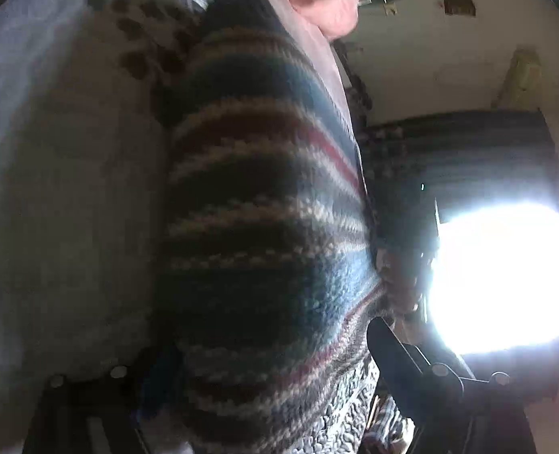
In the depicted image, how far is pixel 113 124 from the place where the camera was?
3.22 inches

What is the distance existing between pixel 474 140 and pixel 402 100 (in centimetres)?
78.8

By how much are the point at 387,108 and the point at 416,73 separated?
0.496m

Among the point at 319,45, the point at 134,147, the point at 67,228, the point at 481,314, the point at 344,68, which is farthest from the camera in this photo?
the point at 481,314

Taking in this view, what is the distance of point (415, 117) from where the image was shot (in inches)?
79.05

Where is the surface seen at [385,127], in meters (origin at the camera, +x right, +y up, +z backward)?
(1.054, 1.020, -2.174)

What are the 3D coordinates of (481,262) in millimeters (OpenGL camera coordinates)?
(1879, -272, -1703)

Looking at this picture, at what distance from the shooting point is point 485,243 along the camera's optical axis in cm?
167.9

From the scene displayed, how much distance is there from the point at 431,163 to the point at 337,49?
53.49 inches

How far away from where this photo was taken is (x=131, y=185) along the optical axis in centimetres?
9.2

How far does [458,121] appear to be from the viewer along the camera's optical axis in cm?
176.0

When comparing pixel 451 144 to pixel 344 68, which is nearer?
pixel 344 68

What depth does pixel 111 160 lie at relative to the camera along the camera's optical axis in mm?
82

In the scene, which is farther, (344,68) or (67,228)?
(344,68)

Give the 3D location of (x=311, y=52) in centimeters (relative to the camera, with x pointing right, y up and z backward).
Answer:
(8.0, 44.2, -50.4)

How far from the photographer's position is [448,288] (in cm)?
188.5

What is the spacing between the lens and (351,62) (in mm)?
1596

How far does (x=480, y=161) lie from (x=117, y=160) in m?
2.576

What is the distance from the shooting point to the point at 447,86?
158.6cm

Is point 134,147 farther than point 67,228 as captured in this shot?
Yes

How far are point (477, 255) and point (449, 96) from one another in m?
1.519

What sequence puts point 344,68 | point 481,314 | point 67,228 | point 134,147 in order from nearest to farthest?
point 67,228, point 134,147, point 344,68, point 481,314

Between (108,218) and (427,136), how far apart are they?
2.543 meters
